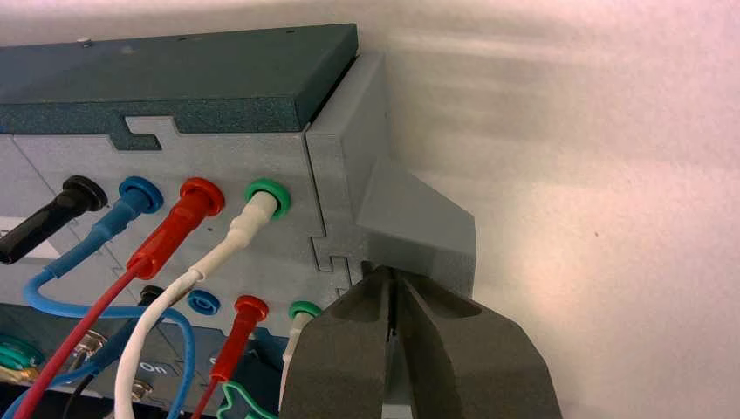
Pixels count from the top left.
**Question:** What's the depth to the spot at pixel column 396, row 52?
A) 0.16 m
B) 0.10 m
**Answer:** A

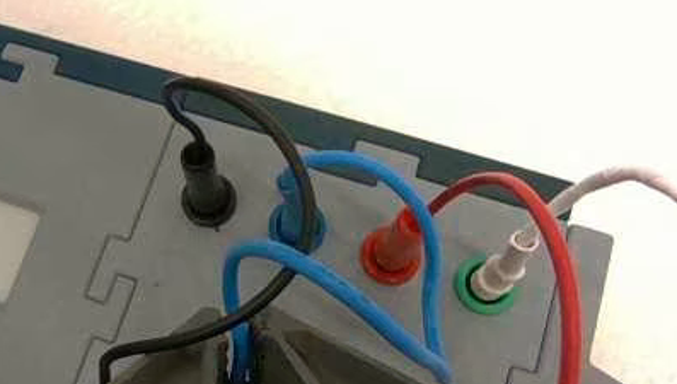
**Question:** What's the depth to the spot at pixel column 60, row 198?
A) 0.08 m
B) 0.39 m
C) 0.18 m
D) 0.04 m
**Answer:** C

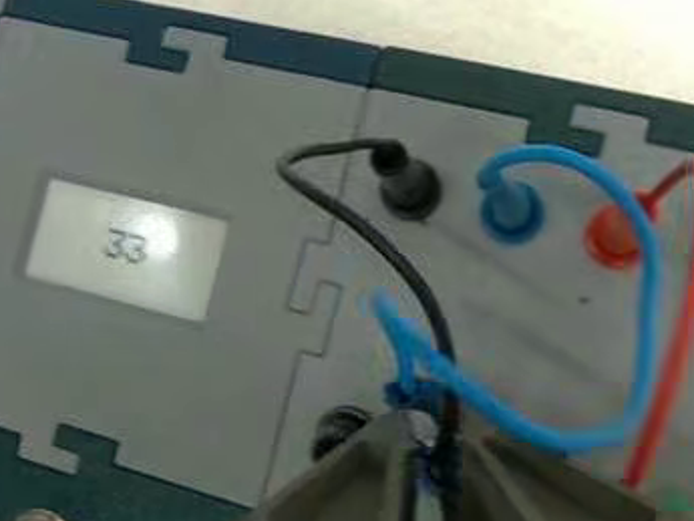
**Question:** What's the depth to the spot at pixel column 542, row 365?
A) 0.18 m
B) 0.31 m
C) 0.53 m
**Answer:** A

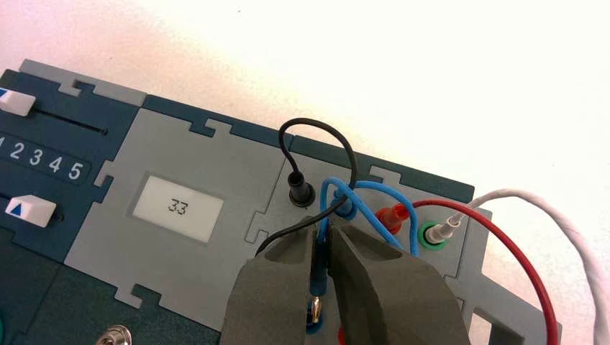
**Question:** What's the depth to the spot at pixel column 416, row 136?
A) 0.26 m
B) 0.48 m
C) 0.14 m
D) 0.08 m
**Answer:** A

